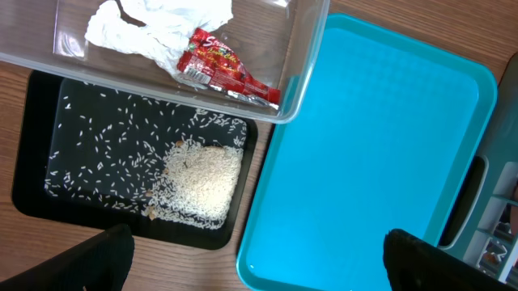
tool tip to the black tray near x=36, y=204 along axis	204 millimeters
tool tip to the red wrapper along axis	265 millimeters
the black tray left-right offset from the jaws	295 millimeters left
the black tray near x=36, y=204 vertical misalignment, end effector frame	149 millimeters down
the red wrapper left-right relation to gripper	left
